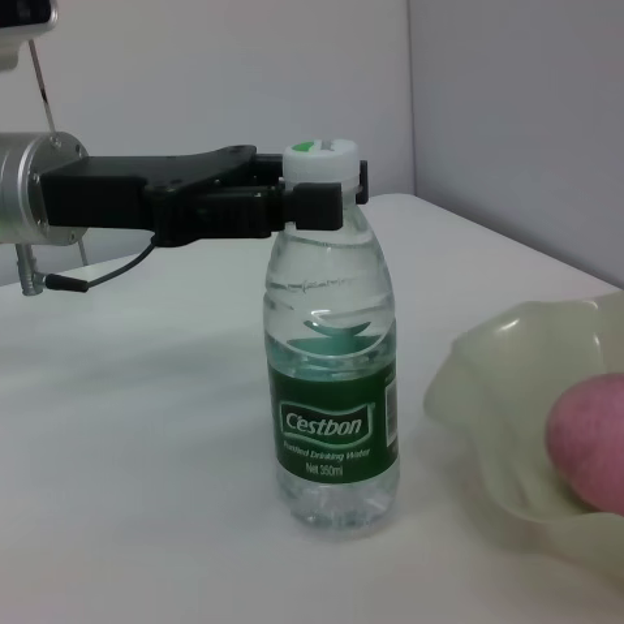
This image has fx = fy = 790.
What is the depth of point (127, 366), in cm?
56.8
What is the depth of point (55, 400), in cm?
53.7
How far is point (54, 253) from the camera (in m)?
0.78
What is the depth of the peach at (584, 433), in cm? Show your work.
Physical size ≈ 5.3 cm
Edge pixels: (584, 381), (584, 500)
Size in the image = 500 - 381 = 119 px
Depth = focal length × physical size / size in the image = 790 × 5.3 / 119 = 35.2 cm
